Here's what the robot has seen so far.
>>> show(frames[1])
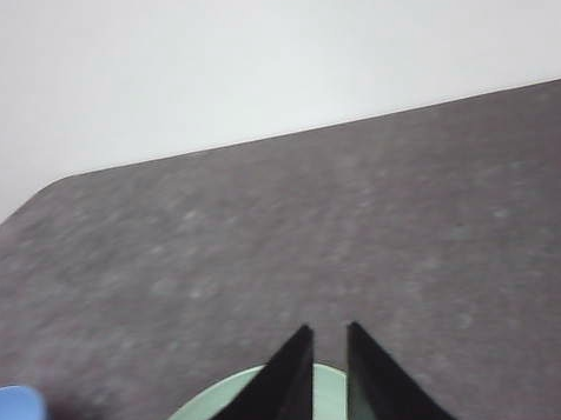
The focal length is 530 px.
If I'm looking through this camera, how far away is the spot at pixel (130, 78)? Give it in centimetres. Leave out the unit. 85.3
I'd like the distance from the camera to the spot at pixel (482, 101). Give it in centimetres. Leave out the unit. 69.1
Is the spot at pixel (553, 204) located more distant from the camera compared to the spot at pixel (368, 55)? No.
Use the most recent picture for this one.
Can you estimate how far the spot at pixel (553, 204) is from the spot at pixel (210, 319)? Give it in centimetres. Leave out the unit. 34.6
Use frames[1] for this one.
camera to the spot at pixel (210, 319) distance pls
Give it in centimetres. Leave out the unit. 53.3
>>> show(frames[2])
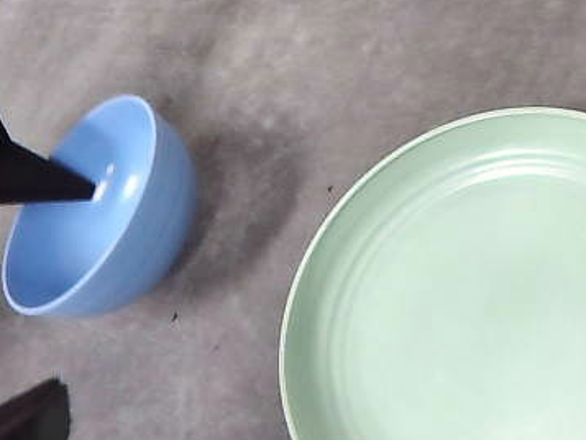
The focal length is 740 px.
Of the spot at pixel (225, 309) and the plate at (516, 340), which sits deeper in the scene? spot at pixel (225, 309)
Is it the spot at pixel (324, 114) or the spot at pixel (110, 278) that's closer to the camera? spot at pixel (110, 278)
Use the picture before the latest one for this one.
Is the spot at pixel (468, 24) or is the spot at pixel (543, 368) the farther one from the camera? spot at pixel (468, 24)
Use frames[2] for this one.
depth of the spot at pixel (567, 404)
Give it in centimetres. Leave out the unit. 29.1
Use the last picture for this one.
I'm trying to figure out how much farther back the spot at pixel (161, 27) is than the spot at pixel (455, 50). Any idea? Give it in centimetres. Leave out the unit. 19.2
